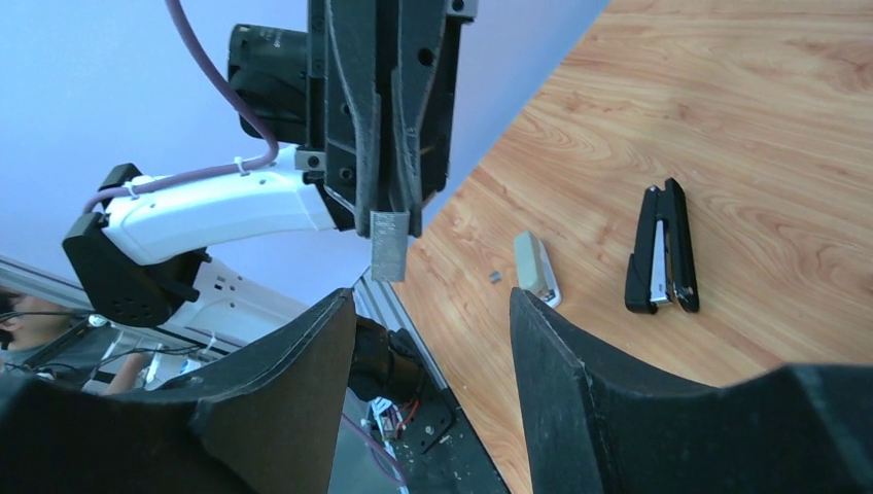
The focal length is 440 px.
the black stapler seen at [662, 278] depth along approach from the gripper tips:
18 centimeters
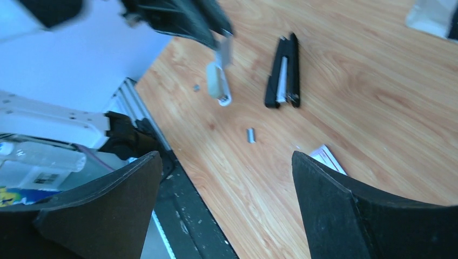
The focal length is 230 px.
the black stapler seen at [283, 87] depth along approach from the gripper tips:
25 centimeters
